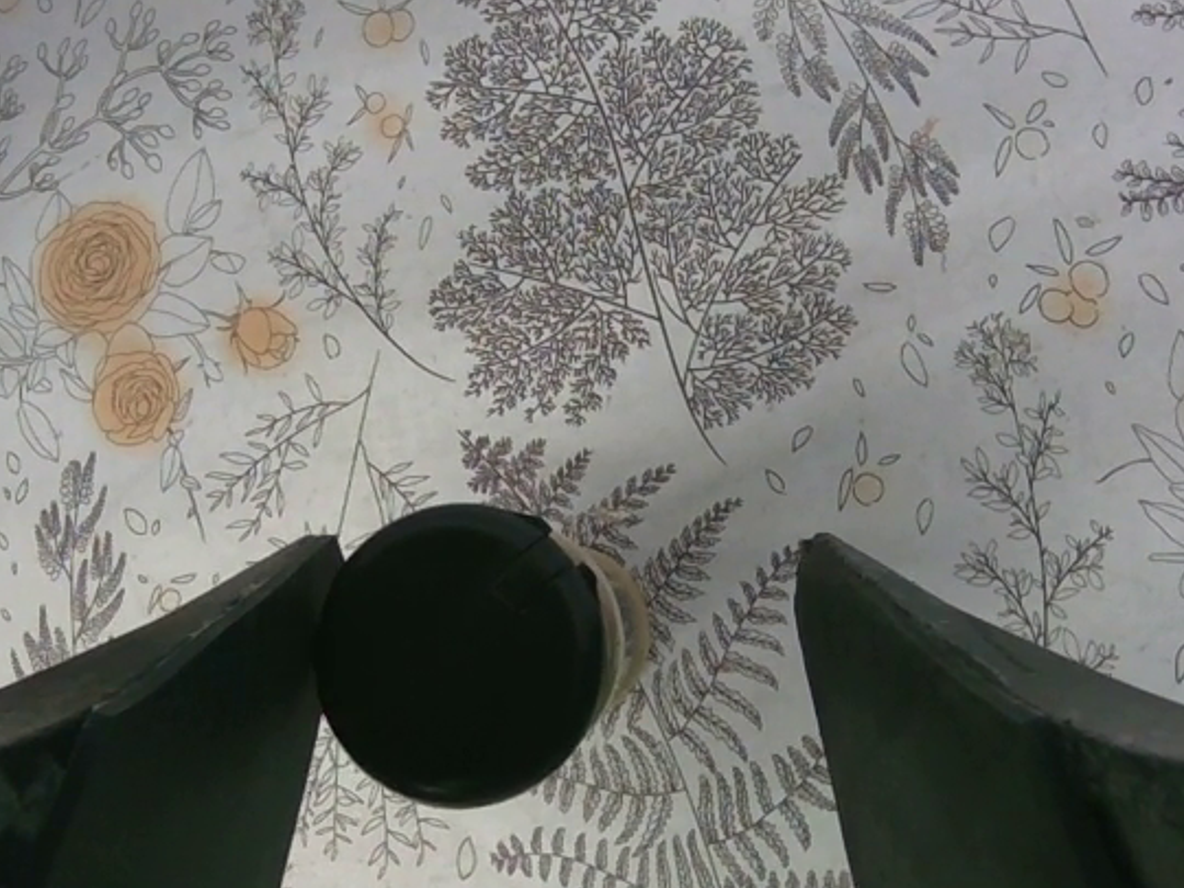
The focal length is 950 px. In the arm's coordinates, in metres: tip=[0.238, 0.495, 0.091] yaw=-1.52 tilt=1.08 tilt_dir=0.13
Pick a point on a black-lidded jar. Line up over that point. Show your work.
Black-lidded jar: pixel (459, 654)
Going straight down, the gripper lands at: (565, 552)
Error right in the picture ~ -0.011 m
Error up in the picture ~ -0.015 m
Picture right, in the arm's axes = (cos(yaw), sin(yaw)) = (cos(-1.52), sin(-1.52)) = (0.051, -0.999)
Picture up, in the arm's axes = (-sin(yaw), cos(yaw)) = (0.999, 0.051)
Move = error right * picture right + error up * picture up = -0.011 * (0.051, -0.999) + (-0.015) * (0.999, 0.051) = (-0.016, 0.010) m
Target = tip + move = (0.238, 0.495) + (-0.016, 0.010) = (0.222, 0.505) m
Distance to move = sqrt((-0.016)**2 + 0.010**2) = 0.019 m
Lined up already (within 0.02 m)? 0.019 < 0.02, so yes
